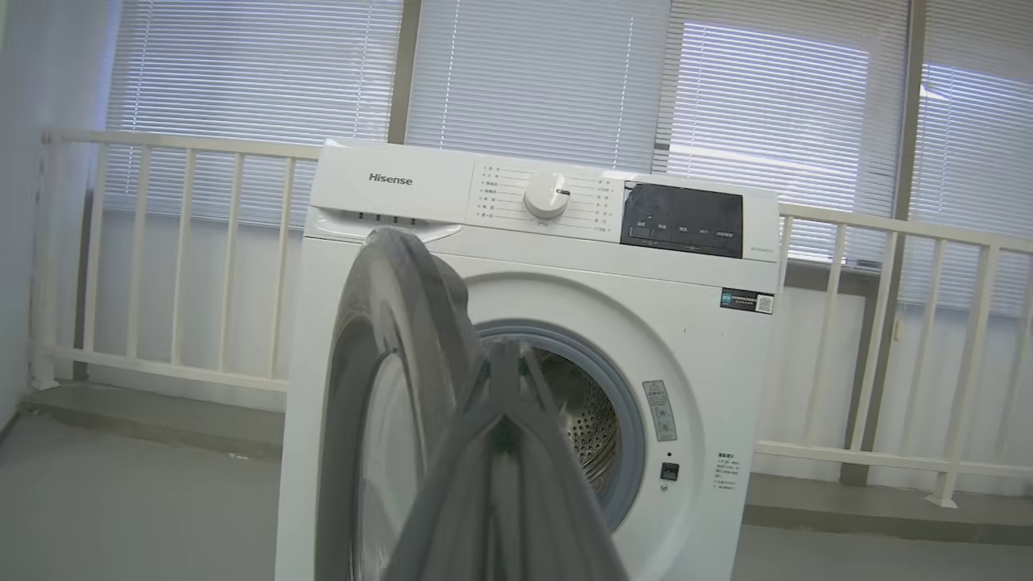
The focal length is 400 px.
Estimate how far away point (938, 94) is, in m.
1.230
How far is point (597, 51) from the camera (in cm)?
130.5
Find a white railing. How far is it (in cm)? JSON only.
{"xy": [776, 449], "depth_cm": 128.2}
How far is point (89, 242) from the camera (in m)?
1.310
